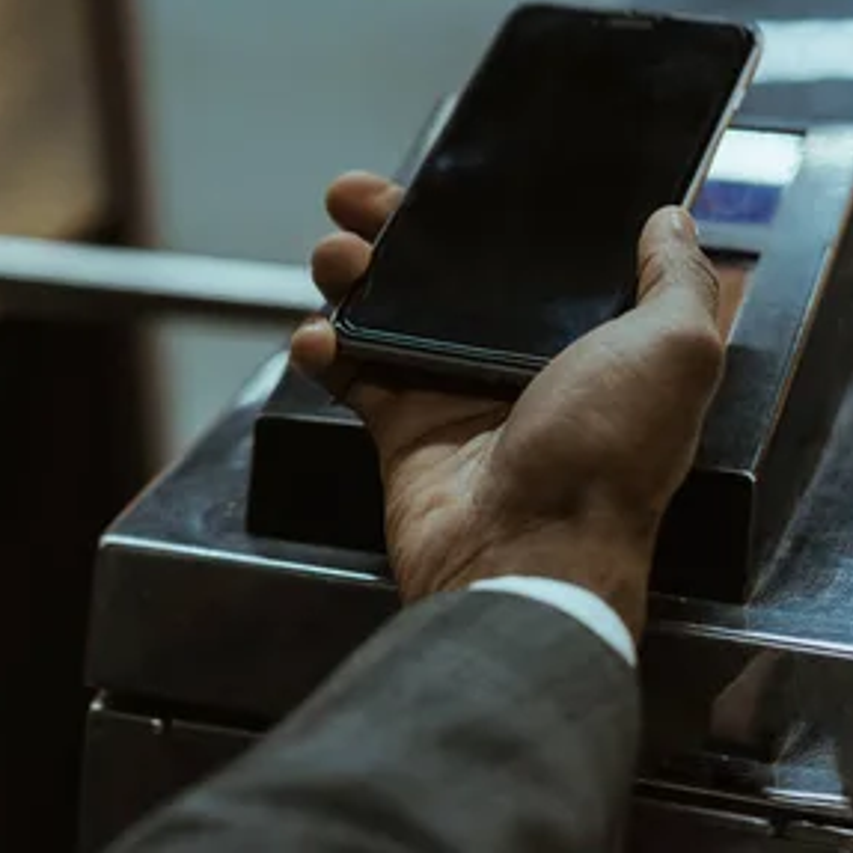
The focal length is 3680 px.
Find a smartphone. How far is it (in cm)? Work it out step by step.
Location: (545, 191)
Endpoints: (390, 364), (696, 19)
Apparent span = sqrt((696 - 390)**2 + (364 - 19)**2) = 461 px
Actual span ~ 14.2 cm
Depth = focal length * actual span / apparent span = 3680 * 14.2 / 461 = 113.4 cm
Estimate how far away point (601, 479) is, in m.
1.036
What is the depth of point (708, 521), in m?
1.076
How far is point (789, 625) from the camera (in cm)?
106.5
